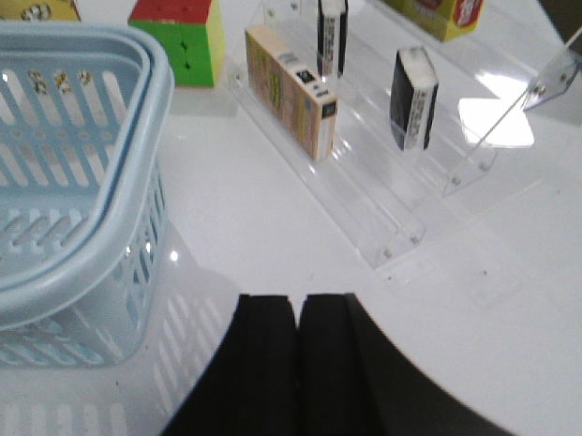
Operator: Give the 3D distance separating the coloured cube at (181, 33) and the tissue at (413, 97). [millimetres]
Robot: 289mm
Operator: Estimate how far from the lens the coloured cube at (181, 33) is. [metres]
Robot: It's 0.515m away.
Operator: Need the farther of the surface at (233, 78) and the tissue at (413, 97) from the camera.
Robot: Looks like the surface at (233, 78).
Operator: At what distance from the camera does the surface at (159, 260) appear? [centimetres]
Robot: Maybe 42.3cm.
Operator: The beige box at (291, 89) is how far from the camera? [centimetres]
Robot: 46.8cm from the camera.
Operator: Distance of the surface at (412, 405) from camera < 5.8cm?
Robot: no
